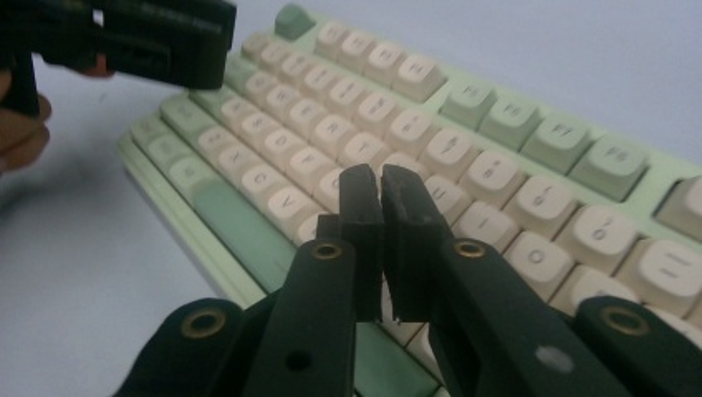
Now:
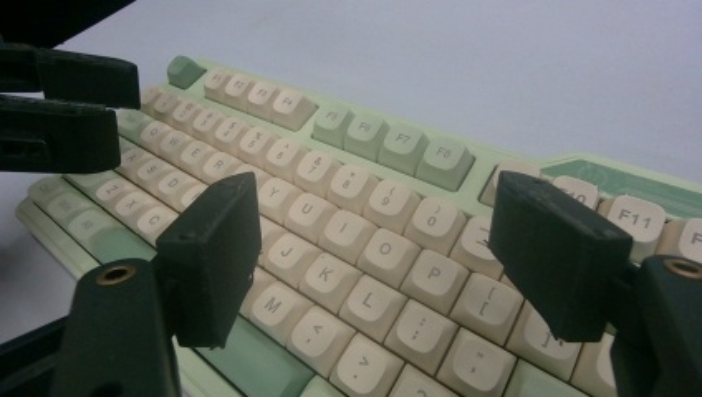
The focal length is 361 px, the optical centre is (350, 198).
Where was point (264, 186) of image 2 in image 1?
[388, 160]
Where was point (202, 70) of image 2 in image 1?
[312, 22]
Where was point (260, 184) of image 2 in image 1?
[381, 157]
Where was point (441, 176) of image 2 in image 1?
[605, 181]
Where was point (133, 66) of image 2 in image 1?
moved
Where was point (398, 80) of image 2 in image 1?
[523, 62]
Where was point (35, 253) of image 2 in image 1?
[126, 191]
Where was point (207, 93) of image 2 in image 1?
[318, 48]
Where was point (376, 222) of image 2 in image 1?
[521, 222]
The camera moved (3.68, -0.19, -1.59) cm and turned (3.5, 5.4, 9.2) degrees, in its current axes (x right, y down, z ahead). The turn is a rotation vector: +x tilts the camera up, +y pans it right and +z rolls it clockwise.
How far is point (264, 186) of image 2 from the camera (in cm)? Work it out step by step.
Match in image 1: (388, 160)
Lens distortion: small
Corrected for the turn = (388, 160) rotated by (-3.5, -5.4, -9.2) degrees = (349, 179)
Parallax in x = 349 - 264 = 85 px
Pixels from centre = 349 - 350 = -1 px
Depth = (focal length * move right - pixels from centre * move ahead) / parallax = (361 * 3.68 - (-1) * (-1.59)) / 85 = (1328.48 - 1.59) / 85 = 1326.89 / 85 = 15.6 cm
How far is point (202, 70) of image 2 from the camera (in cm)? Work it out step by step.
Match in image 1: (312, 22)
Lens distortion: small
Corrected for the turn = (312, 22) rotated by (-3.5, -5.4, -9.2) degrees = (253, 56)
Parallax in x = 253 - 202 = 51 px
Pixels from centre = 253 - 350 = -97 px
Depth = (focal length * move right - pixels from centre * move ahead) / parallax = (361 * 3.68 - (-97) * (-1.59)) / 51 = (1328.48 - 154.23) / 51 = 1174.25 / 51 = 23.0 cm
